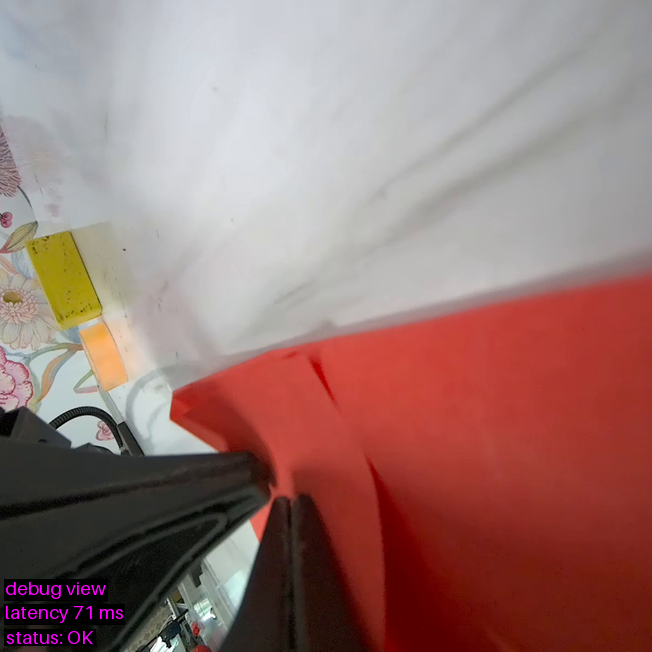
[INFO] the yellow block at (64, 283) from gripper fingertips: 24 cm
